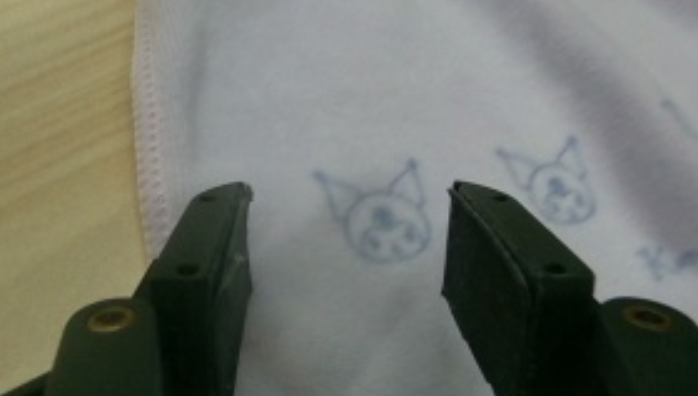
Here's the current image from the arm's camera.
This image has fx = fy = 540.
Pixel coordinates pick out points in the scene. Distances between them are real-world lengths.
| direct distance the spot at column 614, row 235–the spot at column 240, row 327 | 11 centimetres |
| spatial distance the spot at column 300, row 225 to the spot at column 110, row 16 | 8 centimetres |
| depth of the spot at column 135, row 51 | 12 centimetres |
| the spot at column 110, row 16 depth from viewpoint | 13 centimetres |
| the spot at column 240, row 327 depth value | 9 centimetres |
